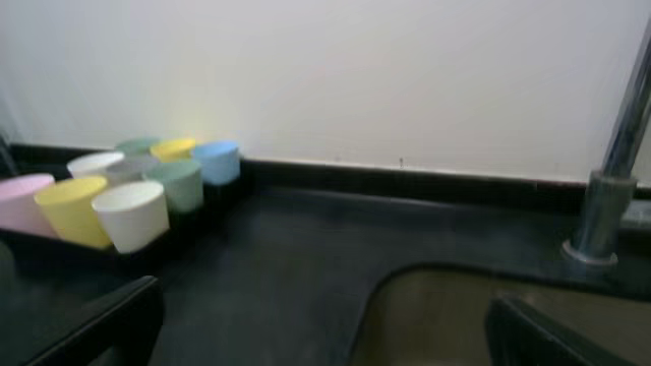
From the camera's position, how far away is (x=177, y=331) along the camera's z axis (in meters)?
0.317

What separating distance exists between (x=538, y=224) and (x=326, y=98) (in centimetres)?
35.0

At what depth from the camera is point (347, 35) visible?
47.0 cm

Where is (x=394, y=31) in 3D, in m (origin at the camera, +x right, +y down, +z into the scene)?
(0.093, -0.212, 0.450)

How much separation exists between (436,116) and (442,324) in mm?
291

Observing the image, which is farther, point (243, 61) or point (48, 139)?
point (48, 139)

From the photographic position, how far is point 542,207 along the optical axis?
1.524ft

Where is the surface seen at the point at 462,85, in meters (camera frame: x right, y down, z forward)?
(0.187, -0.138, 0.454)

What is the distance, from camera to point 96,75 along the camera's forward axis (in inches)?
25.03

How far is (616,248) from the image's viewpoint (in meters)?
0.387

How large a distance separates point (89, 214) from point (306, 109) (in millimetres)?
333

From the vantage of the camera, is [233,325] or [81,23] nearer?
[233,325]

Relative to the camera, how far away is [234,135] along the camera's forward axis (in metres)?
0.598

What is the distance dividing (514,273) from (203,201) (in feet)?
1.370

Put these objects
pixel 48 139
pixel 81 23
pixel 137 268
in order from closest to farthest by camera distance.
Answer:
pixel 137 268 < pixel 81 23 < pixel 48 139

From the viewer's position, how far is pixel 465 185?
0.488 meters

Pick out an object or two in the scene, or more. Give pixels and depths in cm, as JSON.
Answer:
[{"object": "tray", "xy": [188, 236], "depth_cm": 44.8}]

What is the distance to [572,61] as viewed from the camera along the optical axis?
405 mm
